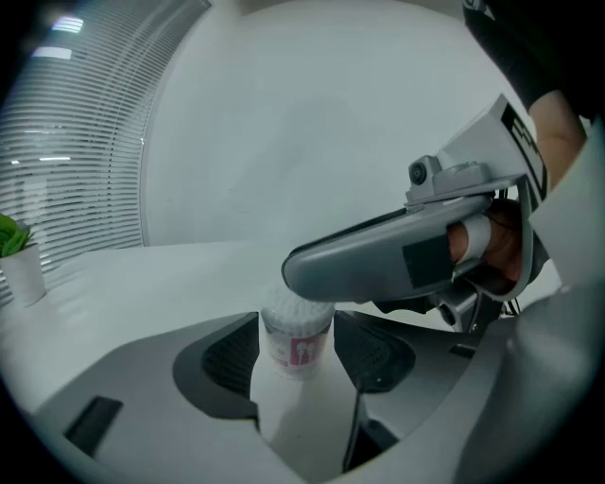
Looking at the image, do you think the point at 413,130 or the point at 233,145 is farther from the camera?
the point at 233,145

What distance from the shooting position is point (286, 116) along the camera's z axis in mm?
543

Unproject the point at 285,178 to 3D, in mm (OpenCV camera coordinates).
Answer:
(-78, -282, 606)

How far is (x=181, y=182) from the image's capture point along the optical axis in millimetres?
646

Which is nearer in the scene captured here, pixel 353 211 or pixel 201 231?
pixel 353 211

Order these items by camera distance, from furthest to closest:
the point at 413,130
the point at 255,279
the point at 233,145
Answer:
the point at 233,145
the point at 413,130
the point at 255,279

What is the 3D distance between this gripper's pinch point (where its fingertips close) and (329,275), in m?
0.064

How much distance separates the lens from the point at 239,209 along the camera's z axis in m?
0.680

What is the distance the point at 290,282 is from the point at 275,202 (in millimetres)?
613

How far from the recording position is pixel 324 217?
60.0 centimetres

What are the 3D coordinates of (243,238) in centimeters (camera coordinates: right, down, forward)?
(-30.8, -1.2, 71.1)

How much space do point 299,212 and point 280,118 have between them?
1.537 ft

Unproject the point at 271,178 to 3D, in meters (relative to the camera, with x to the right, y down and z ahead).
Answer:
(-0.141, -0.290, 0.617)

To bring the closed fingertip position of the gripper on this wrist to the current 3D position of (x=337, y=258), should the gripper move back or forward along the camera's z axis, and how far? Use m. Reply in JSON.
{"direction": "back", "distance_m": 0.053}

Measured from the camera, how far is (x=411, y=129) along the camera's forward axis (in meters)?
0.437

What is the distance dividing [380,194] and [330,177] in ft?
0.723

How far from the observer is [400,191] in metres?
0.509

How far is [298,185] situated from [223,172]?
42.2 centimetres

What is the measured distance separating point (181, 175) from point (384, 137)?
1.060m

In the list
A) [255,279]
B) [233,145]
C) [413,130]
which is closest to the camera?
[255,279]

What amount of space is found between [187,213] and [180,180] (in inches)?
7.99

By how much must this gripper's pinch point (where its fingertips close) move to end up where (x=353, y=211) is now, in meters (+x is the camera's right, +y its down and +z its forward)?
(0.202, -0.178, 0.458)

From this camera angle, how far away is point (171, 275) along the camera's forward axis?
0.265 meters

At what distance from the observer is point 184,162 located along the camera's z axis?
628 mm

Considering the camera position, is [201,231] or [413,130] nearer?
[413,130]

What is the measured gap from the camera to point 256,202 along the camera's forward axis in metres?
0.655

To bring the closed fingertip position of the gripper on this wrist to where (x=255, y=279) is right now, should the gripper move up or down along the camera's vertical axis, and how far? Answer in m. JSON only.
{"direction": "down", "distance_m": 0.044}
